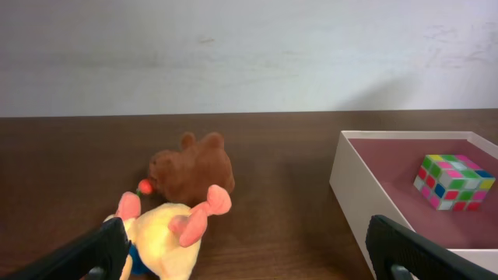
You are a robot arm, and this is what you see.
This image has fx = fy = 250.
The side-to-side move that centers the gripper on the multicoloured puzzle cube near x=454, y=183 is two hundred sixty-one millimetres to the right.
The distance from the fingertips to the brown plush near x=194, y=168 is two hundred thirty-nine millimetres.
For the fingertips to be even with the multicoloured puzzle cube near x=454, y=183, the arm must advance one hundred ninety-three millimetres.
